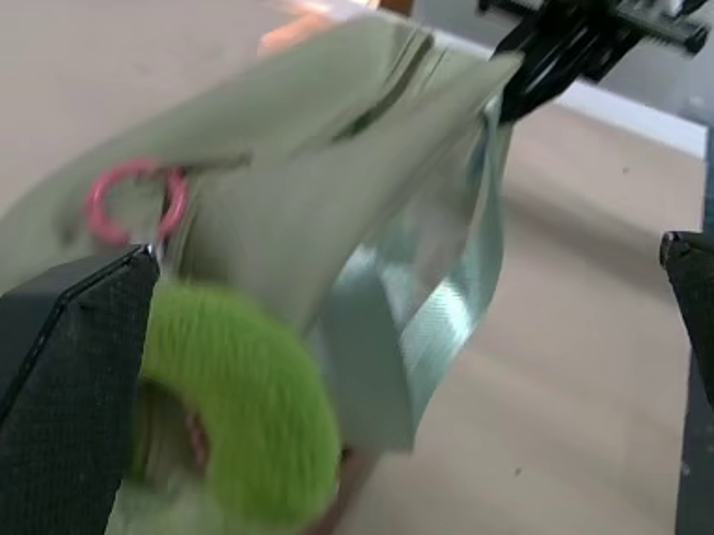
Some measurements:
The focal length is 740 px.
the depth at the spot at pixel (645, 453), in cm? approx. 34.6 cm
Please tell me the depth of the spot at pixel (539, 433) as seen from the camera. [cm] approx. 34.0 cm
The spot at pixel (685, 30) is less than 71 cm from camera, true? yep
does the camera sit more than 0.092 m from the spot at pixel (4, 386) nope
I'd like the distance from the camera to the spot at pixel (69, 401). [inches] approx. 2.9 in
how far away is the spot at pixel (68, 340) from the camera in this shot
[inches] approx. 2.9 in
